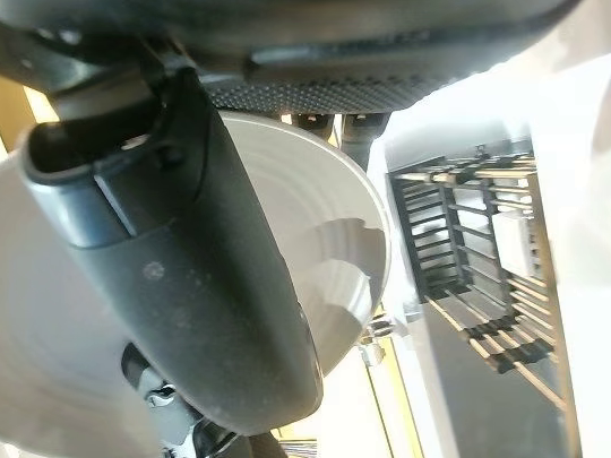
**Work out which of the spot at pixel (x=270, y=325) and the spot at pixel (x=564, y=32) is closer to the camera.**
The nearer one is the spot at pixel (x=270, y=325).

**Work out how far the spot at pixel (x=564, y=32) is from the spot at pixel (x=270, y=325). I need it in mm. No need to be exact.**
Estimated: 140 mm.

**Distance from camera to the spot at pixel (x=188, y=371): does it exceed 40 mm? Write 1 for yes and 0 for no.**
1

**distance camera the spot at pixel (x=130, y=323)
I need it in mm. No need to be exact.**
64 mm, roughly.

